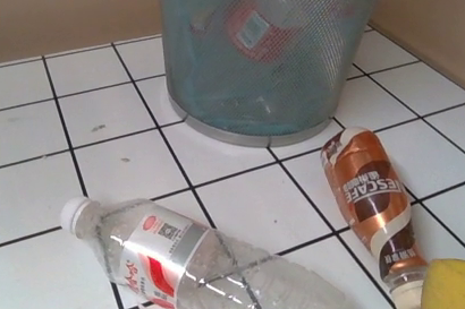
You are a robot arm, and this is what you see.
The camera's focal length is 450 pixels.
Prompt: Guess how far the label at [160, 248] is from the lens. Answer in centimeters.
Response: 31.8 cm.

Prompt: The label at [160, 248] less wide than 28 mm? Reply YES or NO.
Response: NO.

